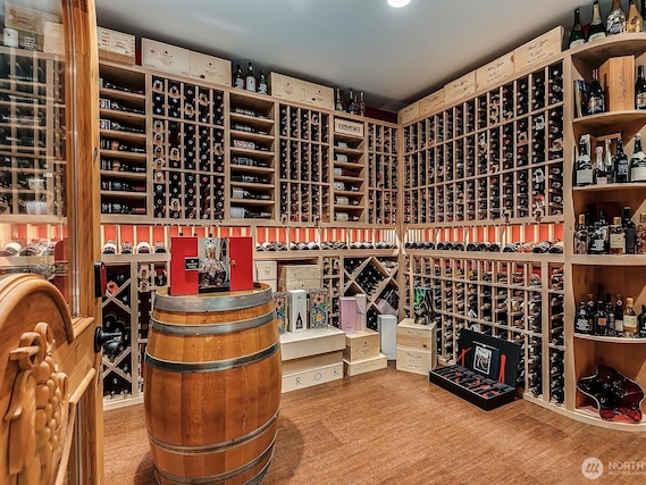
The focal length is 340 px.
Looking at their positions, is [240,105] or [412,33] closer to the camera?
[412,33]

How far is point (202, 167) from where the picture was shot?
3.34 meters

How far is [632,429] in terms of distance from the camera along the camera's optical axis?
8.07 ft

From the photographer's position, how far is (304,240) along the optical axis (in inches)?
159

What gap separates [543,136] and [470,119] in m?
0.84

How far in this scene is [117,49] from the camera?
2853mm

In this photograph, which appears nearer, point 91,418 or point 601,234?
point 91,418

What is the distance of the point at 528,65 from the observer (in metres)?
3.00

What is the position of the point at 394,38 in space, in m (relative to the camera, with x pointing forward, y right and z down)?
(3.06, 0.65, -1.86)

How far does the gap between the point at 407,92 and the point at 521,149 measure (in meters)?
1.72

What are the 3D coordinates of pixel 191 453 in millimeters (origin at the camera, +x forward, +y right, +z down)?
(1585, -619, 993)

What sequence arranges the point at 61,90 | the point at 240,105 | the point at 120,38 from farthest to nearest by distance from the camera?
the point at 240,105 → the point at 120,38 → the point at 61,90

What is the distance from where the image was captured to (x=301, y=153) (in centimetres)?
387

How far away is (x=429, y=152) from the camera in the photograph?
13.4 ft

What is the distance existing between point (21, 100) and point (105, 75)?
2.81 m

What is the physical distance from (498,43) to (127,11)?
3285 mm

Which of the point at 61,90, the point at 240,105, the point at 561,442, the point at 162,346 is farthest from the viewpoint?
the point at 240,105

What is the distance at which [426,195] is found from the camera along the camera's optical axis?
4.12 meters

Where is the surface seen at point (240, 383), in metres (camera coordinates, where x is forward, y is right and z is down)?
(1.62, -0.40, 0.68)

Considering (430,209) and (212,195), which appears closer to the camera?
(212,195)

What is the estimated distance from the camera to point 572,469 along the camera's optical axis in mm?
2050

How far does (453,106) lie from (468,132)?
0.37 metres

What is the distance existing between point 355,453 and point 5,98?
95.1 inches
